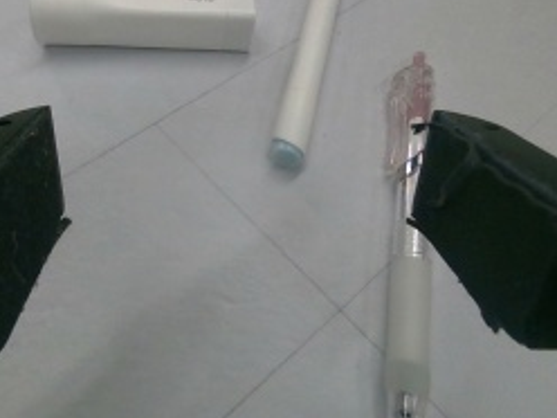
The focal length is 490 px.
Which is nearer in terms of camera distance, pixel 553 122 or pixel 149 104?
pixel 149 104

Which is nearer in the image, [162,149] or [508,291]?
[508,291]

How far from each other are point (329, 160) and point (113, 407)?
0.357ft

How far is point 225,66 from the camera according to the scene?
20.0 cm

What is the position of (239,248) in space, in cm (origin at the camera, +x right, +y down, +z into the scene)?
(-1.3, 1.3, 15.9)

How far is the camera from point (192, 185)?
16.8 cm

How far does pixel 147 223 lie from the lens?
15.8cm

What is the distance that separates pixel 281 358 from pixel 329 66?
12.2 centimetres

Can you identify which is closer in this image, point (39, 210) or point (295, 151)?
point (39, 210)

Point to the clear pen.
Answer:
(407, 286)

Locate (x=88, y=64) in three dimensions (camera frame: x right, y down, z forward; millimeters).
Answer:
(-78, -60, 190)

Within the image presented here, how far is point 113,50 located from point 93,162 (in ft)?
0.193

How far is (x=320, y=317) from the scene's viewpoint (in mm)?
152

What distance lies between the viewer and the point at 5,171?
76mm

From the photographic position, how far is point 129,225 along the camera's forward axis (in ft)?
0.514

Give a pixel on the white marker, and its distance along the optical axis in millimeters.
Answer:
(313, 50), 201 millimeters

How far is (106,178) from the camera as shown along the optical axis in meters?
0.165

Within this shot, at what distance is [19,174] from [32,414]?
77mm

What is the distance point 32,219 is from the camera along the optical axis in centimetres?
8.8
